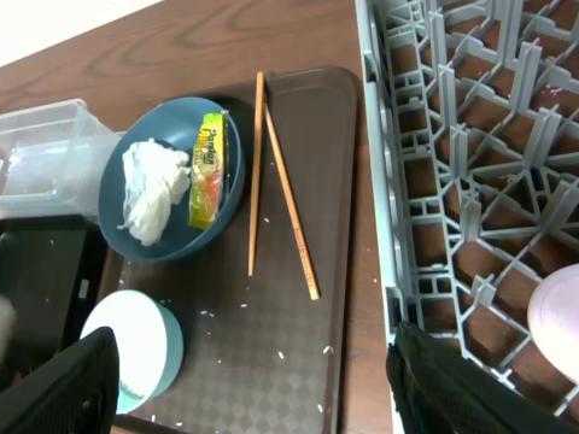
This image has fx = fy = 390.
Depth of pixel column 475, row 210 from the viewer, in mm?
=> About 269 mm.
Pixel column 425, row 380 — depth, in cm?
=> About 7.6 cm.
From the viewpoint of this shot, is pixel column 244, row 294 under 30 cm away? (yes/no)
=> No.
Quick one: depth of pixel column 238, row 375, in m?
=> About 0.374 m.
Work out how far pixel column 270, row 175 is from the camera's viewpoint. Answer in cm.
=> About 43.2 cm.
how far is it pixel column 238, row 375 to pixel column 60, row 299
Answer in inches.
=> About 11.2 in.
